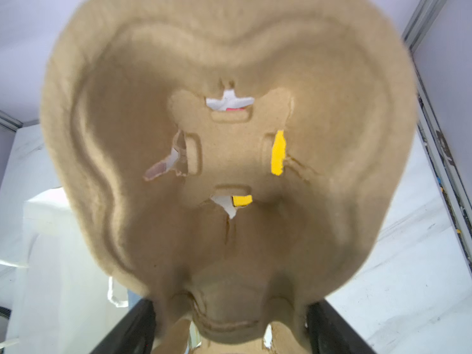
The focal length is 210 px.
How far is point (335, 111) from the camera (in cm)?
6.9
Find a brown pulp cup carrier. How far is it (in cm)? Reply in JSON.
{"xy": [224, 148], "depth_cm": 10.3}
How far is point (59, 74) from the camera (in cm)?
5.4
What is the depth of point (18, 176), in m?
0.645
